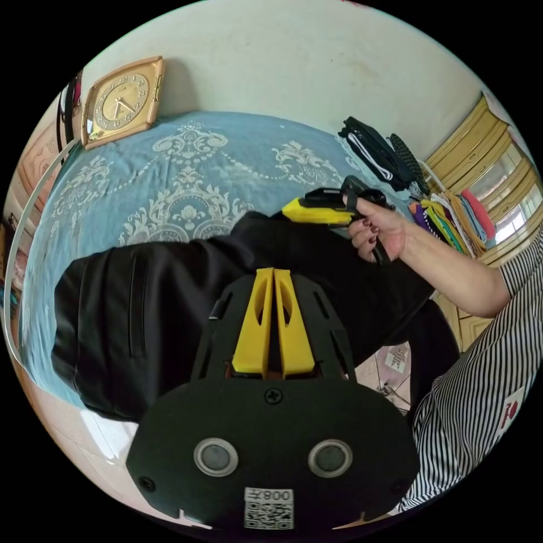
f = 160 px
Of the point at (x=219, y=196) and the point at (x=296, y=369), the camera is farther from the point at (x=219, y=196).
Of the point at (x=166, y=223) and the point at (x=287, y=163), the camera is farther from the point at (x=287, y=163).
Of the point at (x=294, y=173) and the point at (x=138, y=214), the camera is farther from the point at (x=294, y=173).
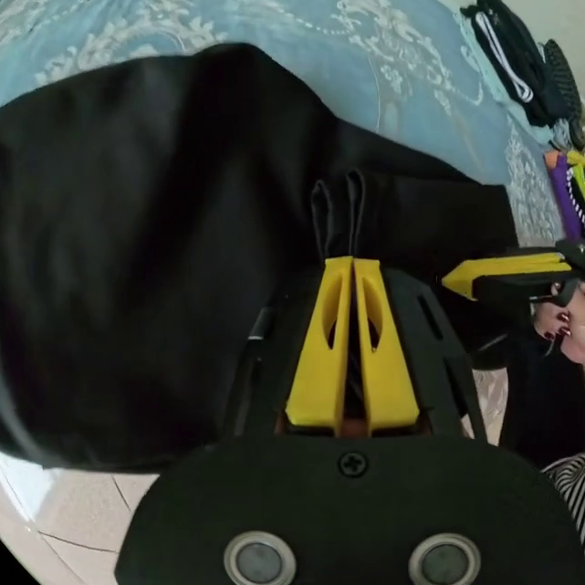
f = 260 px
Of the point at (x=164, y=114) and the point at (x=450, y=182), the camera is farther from the point at (x=450, y=182).
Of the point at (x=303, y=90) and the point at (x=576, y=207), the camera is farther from the point at (x=576, y=207).
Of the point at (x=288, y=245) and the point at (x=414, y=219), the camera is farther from the point at (x=414, y=219).
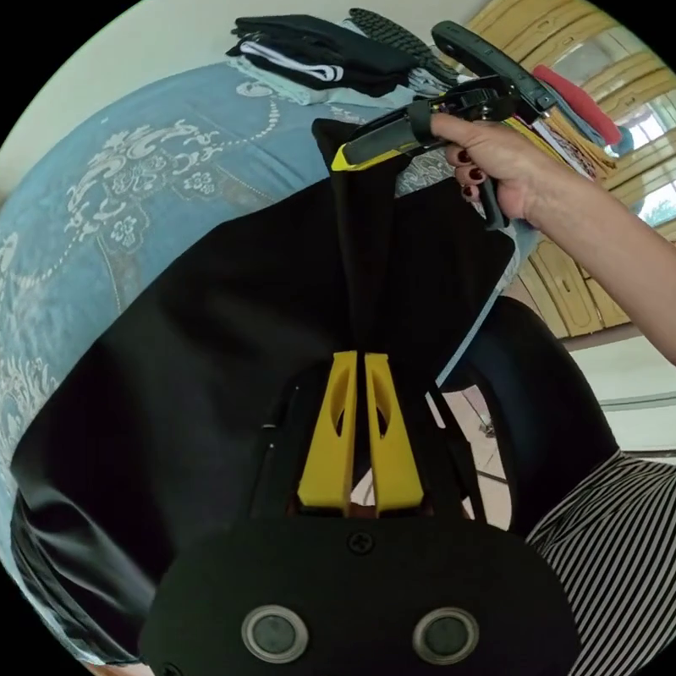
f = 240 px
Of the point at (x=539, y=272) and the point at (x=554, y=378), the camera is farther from the point at (x=539, y=272).
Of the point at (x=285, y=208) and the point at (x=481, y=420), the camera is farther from the point at (x=481, y=420).
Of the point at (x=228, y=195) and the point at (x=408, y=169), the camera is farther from the point at (x=408, y=169).
